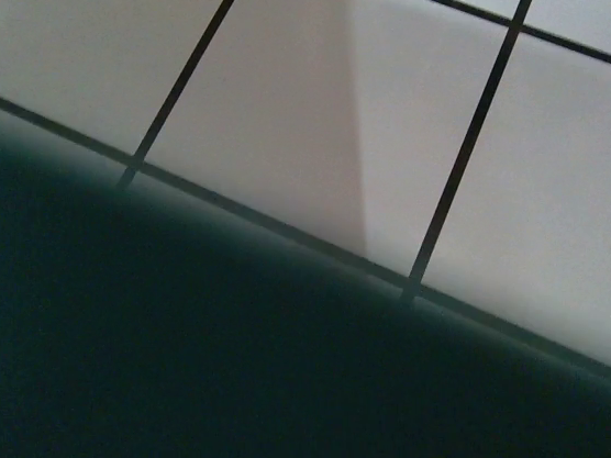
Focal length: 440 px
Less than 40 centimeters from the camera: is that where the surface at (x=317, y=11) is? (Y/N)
Y

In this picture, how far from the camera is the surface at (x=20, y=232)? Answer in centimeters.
14.3 centimeters

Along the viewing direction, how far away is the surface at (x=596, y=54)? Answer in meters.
0.148 meters

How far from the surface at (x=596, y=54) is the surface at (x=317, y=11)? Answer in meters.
0.099 meters

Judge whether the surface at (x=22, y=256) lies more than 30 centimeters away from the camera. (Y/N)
N

